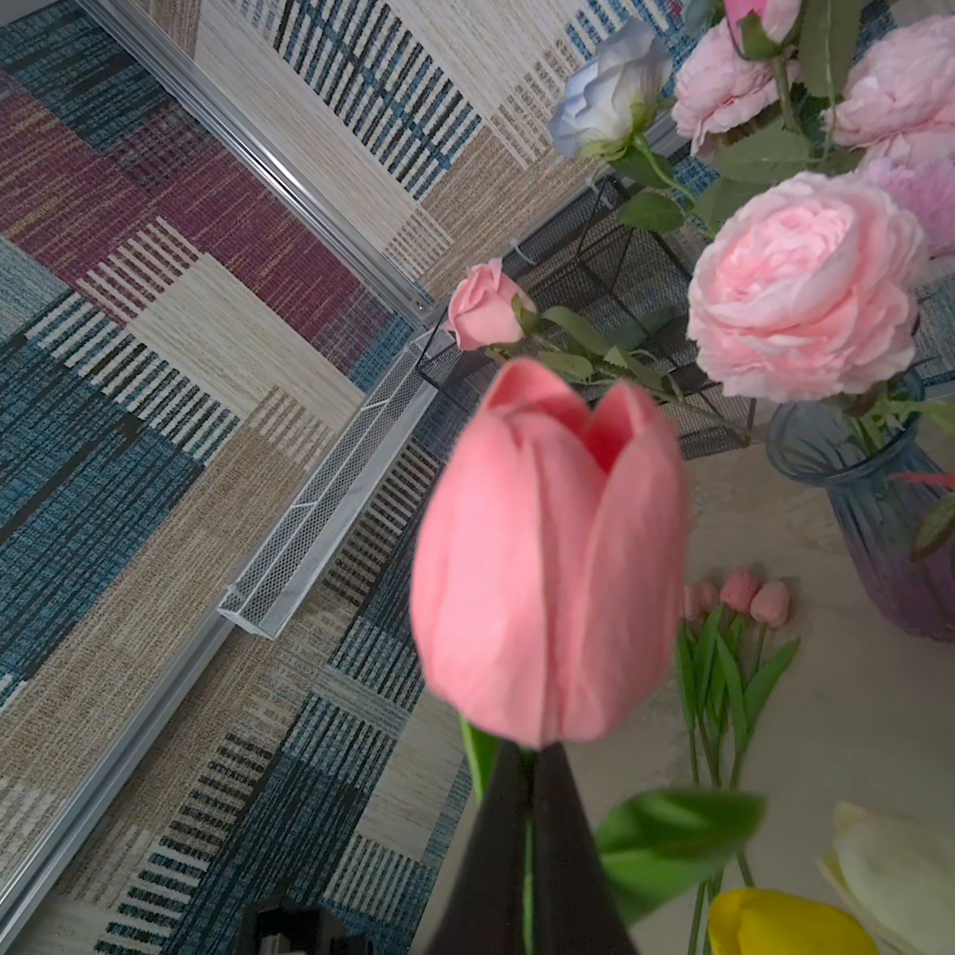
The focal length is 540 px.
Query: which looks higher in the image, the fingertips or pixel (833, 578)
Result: Pixel (833, 578).
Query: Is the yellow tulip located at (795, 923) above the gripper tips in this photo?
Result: No.
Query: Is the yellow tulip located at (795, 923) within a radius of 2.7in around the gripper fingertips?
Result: No.
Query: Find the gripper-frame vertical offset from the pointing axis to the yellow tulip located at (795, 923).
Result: 3.5in down.
